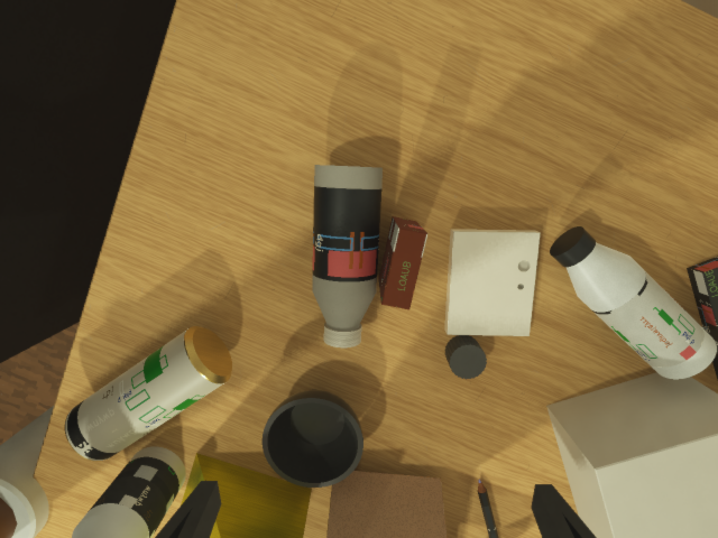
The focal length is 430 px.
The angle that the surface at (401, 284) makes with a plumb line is 90 deg.
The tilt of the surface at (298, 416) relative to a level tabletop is 0 deg.
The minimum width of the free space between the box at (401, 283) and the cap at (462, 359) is 6.6 centimeters.
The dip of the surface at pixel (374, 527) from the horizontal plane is 67 deg.
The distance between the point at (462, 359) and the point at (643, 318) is 13.4 centimeters.
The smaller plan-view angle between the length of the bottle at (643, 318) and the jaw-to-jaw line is 43 deg.
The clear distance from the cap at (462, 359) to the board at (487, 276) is 0.4 centimeters.
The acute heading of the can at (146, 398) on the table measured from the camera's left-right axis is 34 deg.
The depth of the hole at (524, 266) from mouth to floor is 0.5 centimeters.
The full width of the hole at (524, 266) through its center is 1.0 centimeters.
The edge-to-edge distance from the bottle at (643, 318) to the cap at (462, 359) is 8.5 centimeters.
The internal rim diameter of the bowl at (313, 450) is 7.4 centimeters.
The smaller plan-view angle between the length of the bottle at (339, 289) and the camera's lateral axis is 88 deg.
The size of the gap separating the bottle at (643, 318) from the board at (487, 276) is 0.8 centimeters.
